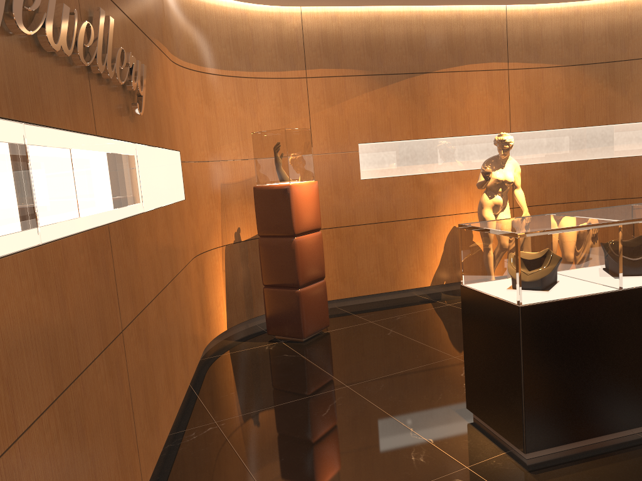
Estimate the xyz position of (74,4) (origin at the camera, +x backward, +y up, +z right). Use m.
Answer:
(-2.38, 1.01, -1.06)

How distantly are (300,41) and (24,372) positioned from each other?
16.6ft

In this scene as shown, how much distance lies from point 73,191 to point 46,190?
25cm

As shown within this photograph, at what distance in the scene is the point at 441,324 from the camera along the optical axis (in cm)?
546

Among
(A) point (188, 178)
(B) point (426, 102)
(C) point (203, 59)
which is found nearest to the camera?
(A) point (188, 178)

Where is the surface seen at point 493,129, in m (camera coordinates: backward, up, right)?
(-6.68, 1.33, 2.07)

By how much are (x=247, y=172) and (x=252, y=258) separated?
2.97ft

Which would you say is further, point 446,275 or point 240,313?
point 446,275

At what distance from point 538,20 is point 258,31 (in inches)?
134

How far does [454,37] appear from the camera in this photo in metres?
6.42

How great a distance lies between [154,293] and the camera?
3.33 meters

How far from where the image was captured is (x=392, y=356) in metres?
4.70

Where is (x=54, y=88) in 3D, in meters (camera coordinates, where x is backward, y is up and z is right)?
(-2.08, 0.57, -1.00)

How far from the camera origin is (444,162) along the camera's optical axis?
657cm

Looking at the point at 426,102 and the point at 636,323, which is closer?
the point at 636,323

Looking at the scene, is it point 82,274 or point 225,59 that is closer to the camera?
point 82,274

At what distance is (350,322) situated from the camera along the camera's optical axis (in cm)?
580

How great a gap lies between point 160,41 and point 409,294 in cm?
400

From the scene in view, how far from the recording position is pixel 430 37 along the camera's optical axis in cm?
635

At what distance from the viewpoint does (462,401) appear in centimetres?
373

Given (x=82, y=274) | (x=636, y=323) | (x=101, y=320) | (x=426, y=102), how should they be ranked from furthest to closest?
(x=426, y=102) > (x=636, y=323) > (x=101, y=320) > (x=82, y=274)

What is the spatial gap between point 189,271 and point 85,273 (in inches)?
91.5

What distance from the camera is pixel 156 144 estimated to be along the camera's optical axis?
3747 mm
